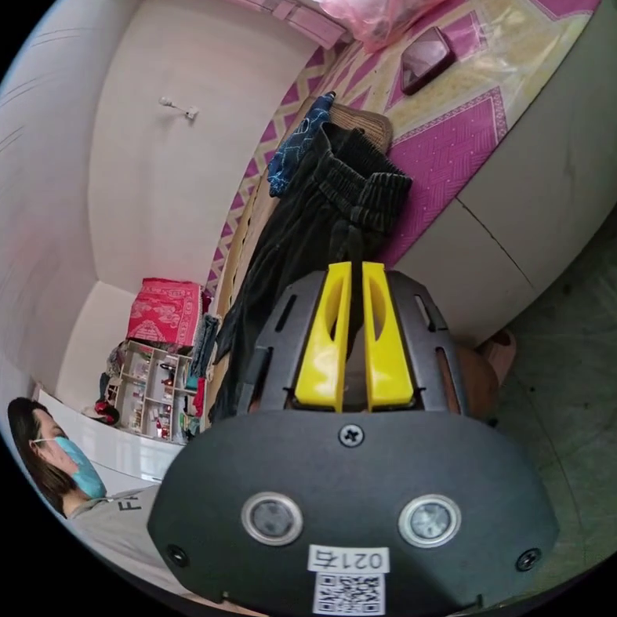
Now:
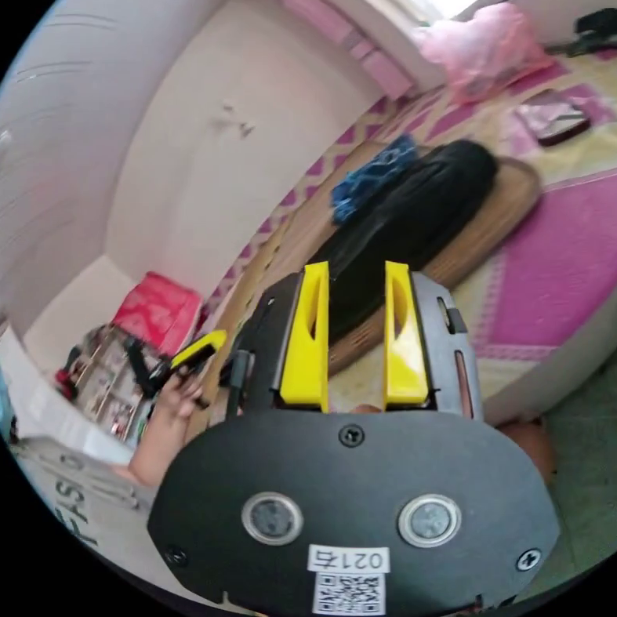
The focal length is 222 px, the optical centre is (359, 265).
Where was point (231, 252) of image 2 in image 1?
[213, 234]
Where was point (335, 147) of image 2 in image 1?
[282, 109]
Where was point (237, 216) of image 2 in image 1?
[207, 200]
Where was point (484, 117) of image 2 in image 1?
[382, 65]
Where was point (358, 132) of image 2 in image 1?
[301, 88]
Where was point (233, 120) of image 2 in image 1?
[177, 112]
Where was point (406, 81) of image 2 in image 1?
[337, 29]
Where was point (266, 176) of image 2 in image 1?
[224, 154]
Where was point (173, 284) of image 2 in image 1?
[169, 282]
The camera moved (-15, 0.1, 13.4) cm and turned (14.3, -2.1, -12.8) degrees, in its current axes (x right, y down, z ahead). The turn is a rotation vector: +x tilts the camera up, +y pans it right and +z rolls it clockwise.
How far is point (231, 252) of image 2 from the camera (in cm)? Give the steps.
In image 1: (213, 234)
Lens distortion: too large to triangulate
Depth by eye ~ 263.8 cm
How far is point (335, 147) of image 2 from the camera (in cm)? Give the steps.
In image 1: (282, 109)
Lens distortion: too large to triangulate
Depth by eye ~ 219.2 cm
